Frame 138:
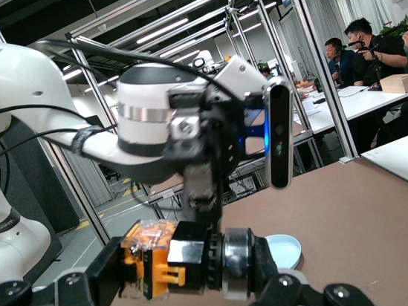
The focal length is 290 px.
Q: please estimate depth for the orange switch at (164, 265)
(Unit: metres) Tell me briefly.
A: Roughly 0.136 m from the viewpoint.
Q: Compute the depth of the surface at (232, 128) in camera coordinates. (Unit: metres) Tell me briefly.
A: Somewhere near 0.285 m.
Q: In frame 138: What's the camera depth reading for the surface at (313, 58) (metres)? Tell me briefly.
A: Looks like 1.116 m.
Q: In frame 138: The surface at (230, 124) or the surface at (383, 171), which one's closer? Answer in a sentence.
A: Pretty sure it's the surface at (230, 124).
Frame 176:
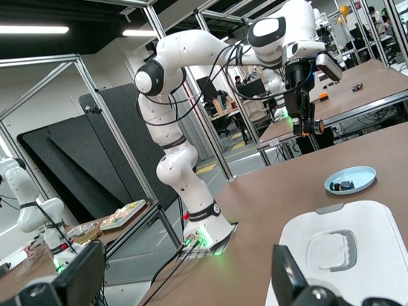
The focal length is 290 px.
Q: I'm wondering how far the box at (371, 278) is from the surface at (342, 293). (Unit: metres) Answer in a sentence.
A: The distance is about 0.050 m.
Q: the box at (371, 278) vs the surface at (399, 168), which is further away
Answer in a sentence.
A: The farther one is the surface at (399, 168).
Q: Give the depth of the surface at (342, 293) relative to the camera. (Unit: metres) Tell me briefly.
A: About 0.447 m from the camera.
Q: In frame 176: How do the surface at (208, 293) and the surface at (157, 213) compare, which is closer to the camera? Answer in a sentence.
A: The surface at (208, 293) is the nearer one.
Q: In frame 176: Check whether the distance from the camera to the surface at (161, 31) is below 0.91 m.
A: no
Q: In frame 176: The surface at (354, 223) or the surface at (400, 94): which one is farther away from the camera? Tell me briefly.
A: Farther: the surface at (400, 94)
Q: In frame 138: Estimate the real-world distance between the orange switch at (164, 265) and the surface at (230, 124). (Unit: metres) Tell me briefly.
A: Estimated: 0.174 m.
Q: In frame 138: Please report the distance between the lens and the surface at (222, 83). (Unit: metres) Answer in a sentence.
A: That's 0.295 m.
